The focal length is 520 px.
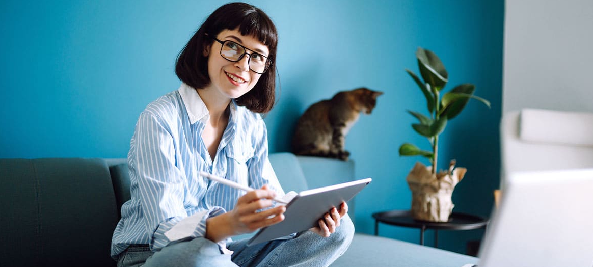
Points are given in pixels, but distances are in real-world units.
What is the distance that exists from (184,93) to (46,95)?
0.58m

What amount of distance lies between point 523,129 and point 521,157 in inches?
5.4

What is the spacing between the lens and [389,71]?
9.59ft

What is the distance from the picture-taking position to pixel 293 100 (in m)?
2.45

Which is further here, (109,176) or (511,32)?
(511,32)

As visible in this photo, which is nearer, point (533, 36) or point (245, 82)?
point (245, 82)

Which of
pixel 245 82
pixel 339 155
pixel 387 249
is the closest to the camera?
pixel 245 82

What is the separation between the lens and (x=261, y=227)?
101 centimetres

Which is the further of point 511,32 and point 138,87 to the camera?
point 511,32

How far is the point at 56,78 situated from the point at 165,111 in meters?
0.63

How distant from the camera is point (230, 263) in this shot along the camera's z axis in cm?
109

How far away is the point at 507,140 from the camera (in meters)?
2.62

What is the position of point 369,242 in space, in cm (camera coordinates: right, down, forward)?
(29, 43, 203)

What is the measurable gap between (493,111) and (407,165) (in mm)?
818

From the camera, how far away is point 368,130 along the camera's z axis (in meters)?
2.82

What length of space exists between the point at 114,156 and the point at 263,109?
2.03 ft

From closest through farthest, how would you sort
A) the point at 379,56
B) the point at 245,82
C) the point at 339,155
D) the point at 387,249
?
the point at 245,82 → the point at 387,249 → the point at 339,155 → the point at 379,56

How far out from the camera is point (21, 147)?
164cm

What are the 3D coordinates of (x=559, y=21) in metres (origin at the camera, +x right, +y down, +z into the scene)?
(1.53, -0.65, 3.01)

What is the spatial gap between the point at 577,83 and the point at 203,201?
2.44 meters

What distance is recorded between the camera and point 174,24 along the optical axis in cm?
200

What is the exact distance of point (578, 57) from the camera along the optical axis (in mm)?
2926

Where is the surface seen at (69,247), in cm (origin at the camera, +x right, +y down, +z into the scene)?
(-63, 32, 143)
